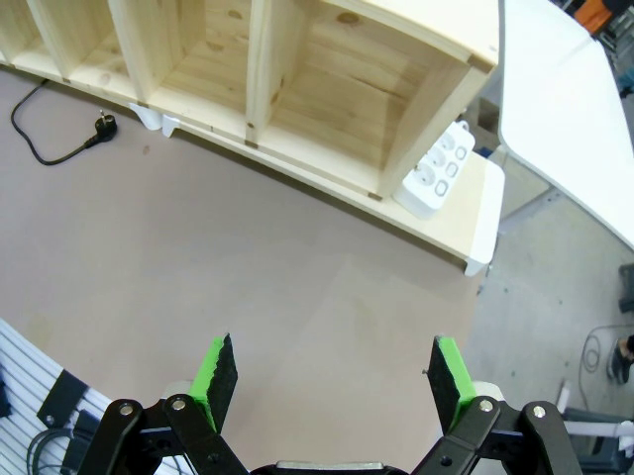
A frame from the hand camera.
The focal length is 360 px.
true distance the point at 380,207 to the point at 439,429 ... 0.352 metres
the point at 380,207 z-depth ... 0.508 metres
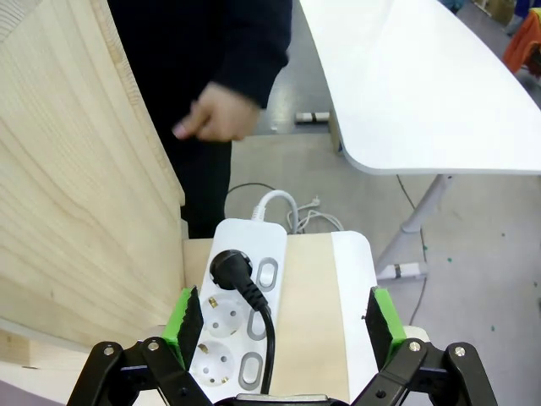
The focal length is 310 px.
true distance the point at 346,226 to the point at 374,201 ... 0.209 metres
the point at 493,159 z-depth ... 0.460 metres
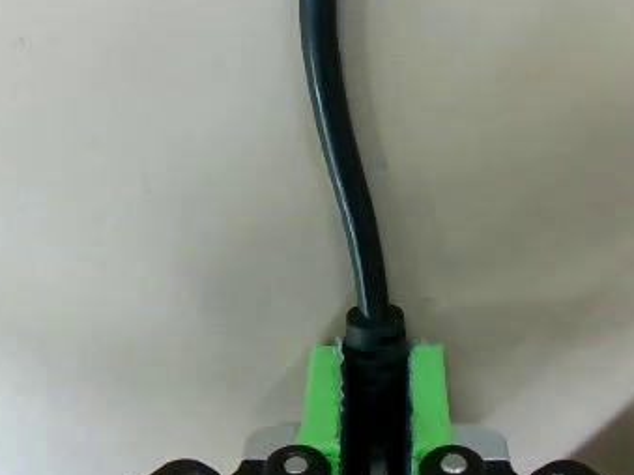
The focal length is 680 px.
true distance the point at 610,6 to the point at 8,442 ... 0.197 metres
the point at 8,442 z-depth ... 0.187 metres
